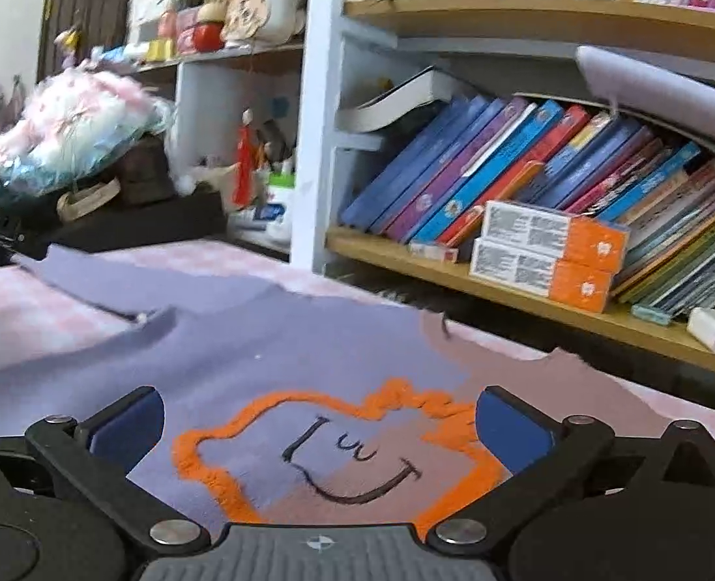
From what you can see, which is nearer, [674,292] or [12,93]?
[674,292]

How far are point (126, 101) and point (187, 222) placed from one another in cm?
21.1

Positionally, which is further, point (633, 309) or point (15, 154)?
point (15, 154)

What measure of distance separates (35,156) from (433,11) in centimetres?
56.9

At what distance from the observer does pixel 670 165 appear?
15.41 inches

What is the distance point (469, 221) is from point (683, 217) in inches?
9.53

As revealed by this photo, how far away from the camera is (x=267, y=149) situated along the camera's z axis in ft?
2.832

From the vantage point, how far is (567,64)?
1.651 feet

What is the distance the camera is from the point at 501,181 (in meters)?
0.513

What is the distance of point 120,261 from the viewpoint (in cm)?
55.8

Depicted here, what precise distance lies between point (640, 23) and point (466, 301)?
350 mm

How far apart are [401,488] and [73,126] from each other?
25.74 inches

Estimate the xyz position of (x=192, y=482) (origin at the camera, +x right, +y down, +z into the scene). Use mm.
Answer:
(-73, 87, 199)

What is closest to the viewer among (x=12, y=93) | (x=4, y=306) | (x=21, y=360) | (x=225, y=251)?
(x=21, y=360)

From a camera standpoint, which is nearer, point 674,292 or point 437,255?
point 674,292

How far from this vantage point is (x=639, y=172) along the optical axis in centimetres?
41.3

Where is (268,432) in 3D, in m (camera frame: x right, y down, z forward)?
(-0.047, 0.076, 0.250)

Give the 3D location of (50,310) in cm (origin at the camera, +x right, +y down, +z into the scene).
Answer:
(-27.7, 2.0, 38.0)

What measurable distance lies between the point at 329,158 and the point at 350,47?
0.155 metres

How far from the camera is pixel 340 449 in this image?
9.62 inches

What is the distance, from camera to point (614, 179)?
0.431 m

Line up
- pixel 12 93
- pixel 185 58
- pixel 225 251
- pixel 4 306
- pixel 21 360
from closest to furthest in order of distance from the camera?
pixel 21 360 < pixel 4 306 < pixel 225 251 < pixel 185 58 < pixel 12 93

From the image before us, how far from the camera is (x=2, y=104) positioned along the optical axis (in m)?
1.897
